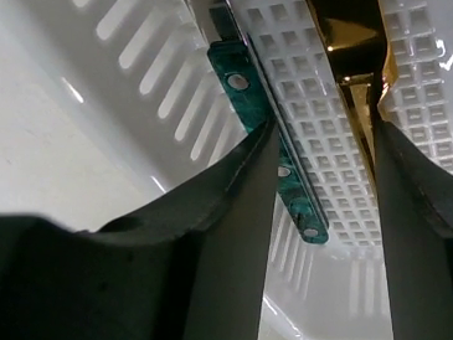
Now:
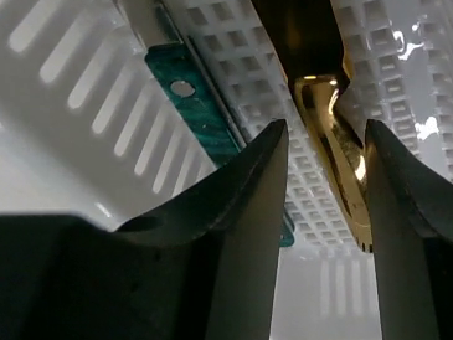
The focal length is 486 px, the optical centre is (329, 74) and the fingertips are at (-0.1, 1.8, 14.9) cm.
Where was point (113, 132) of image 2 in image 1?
[175, 120]
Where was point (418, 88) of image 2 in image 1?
out of view
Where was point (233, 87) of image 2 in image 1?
[283, 84]
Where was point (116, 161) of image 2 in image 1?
[175, 148]
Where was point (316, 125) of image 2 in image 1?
[357, 124]
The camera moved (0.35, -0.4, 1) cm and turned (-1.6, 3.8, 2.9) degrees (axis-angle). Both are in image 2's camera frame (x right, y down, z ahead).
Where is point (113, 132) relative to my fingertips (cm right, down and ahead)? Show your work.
In image 1: (175, 120)
Lens distortion: small
Corrected for the turn = (175, 120) rotated by (1.6, -3.8, -2.9) degrees = (141, 116)
Parallax in x = 141 − 113 = 28 px
Pixels from centre = 141 − 329 = -188 px
Depth = (focal length × move right − pixels from centre × move ahead) / parallax = (486 × 0.35 − (-188) × 1) / 28 = (170.1 − (-188)) / 28 = 358.1 / 28 = 12.8 cm
Right of the camera = (x − centre x) × depth / focal length = (113 − 329) × 12.8 / 486 = -5.7 cm
Down from the camera = (y − centre y) × depth / focal length = (132 − 74) × 12.8 / 486 = 1.5 cm
Offset = (right, down, depth) − fingertips = (-5.7, 1.5, 12.8) − (-0.1, 1.8, 14.9) = (-5.6, -0.3, -2.1) cm
Would closing now pinch that exact spot? no
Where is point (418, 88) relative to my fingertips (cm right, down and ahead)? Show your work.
In image 1: out of view, so can't triangulate
Depth by eye ≈ 14.2 cm
Right of the camera = (x − centre x) × depth / focal length = (418 − 329) × 14.2 / 486 = 2.6 cm
Down from the camera = (y − centre y) × depth / focal length = (88 − 74) × 14.2 / 486 = 0.4 cm
Offset = (right, down, depth) − fingertips = (2.6, 0.4, 14.2) − (-0.1, 1.8, 14.9) = (2.7, -1.4, -0.7) cm
Would closing now pinch that exact spot? maybe
